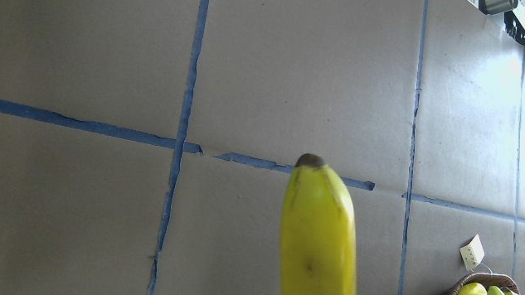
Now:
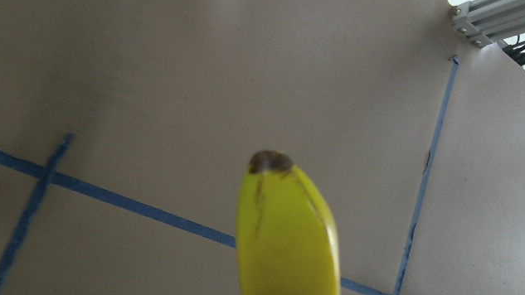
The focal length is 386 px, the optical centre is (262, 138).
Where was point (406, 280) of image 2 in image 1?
[196, 121]
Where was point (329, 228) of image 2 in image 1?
moved
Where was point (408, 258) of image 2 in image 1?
[194, 95]
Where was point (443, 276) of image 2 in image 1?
[248, 115]
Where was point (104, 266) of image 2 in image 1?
out of view
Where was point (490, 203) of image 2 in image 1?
[299, 33]
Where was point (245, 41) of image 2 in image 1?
out of view
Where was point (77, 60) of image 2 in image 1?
out of view
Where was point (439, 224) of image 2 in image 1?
[232, 55]
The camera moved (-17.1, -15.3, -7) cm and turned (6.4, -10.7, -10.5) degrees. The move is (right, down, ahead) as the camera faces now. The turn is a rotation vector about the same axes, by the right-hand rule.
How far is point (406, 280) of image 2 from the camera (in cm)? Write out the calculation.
Match in image 1: (196, 121)
Lens distortion: small
Corrected for the turn = (196, 121) rotated by (-6.4, 10.7, 10.5) degrees = (269, 159)
Disparity in x = 269 − 406 = -137 px
Pixels from centre = 269 − 262 = 7 px
Depth = (focal length × move right − pixels from centre × move ahead) / disparity = (386 × (-17.1) − 7 × (-7)) / (-137) = (-6600.6 − (-49)) / (-137) = -6551.6 / (-137) = 47.8 cm
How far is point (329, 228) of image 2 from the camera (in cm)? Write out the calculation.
Match in image 1: it moved, so can't triangulate
Estimated depth ≈ 13.5 cm
